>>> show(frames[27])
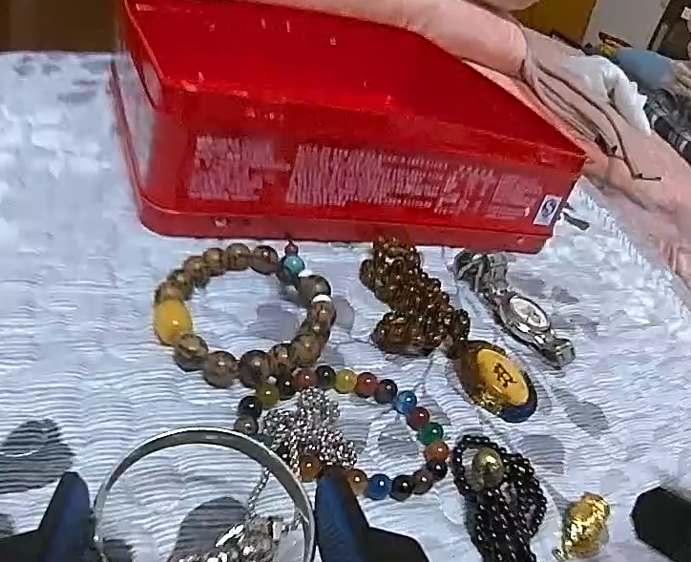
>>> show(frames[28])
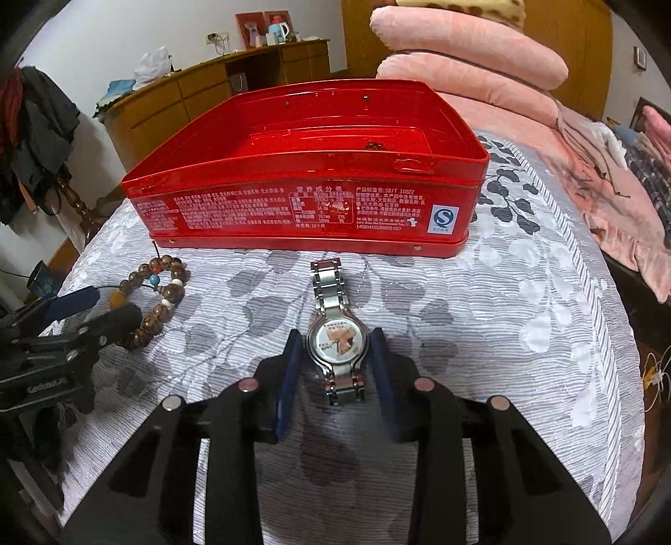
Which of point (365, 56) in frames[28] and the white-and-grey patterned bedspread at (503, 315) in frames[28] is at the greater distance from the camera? point (365, 56) in frames[28]
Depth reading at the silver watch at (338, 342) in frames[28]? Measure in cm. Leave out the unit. 11.8
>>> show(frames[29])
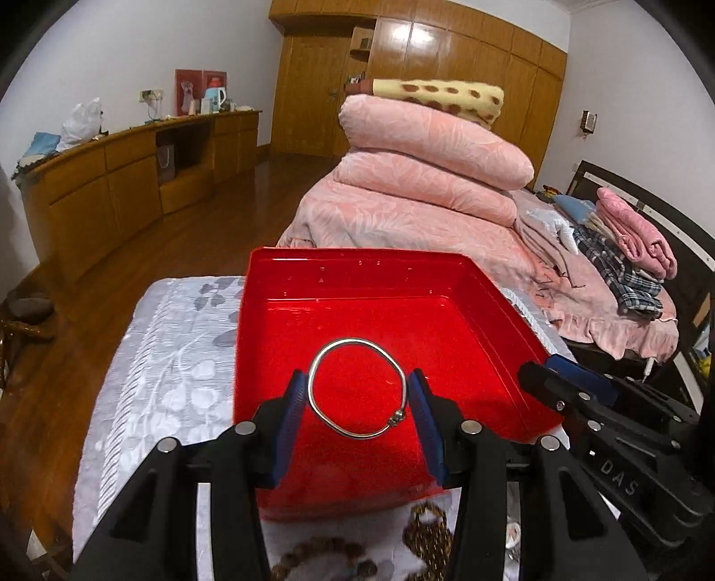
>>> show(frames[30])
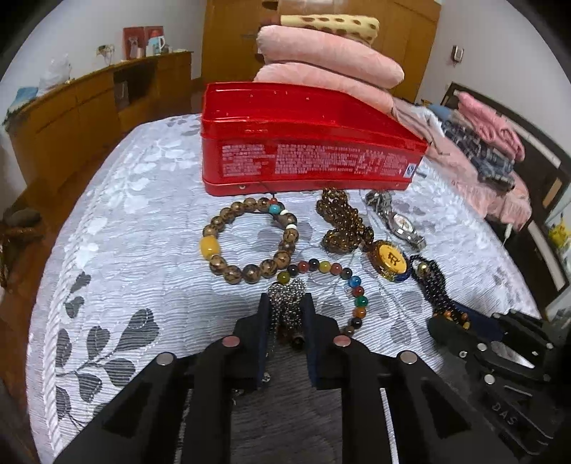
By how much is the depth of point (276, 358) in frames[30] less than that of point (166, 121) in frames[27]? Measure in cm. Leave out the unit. 11.3
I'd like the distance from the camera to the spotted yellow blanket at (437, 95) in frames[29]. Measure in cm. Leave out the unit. 64.4
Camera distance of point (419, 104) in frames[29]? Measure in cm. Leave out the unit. 67.1
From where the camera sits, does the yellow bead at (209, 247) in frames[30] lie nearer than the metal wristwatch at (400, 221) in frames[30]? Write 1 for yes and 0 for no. 1
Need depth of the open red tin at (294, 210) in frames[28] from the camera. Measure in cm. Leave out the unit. 13.8
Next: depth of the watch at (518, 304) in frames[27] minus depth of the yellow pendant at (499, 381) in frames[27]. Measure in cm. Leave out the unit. 5.1
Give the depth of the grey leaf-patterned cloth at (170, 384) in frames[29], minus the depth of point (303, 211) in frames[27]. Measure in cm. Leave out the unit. -7.5
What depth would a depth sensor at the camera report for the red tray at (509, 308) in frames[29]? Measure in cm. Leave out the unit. 24.8
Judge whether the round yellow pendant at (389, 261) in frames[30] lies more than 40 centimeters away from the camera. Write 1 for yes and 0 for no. 0
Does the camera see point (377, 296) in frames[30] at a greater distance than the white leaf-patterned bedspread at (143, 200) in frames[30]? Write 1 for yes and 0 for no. 0
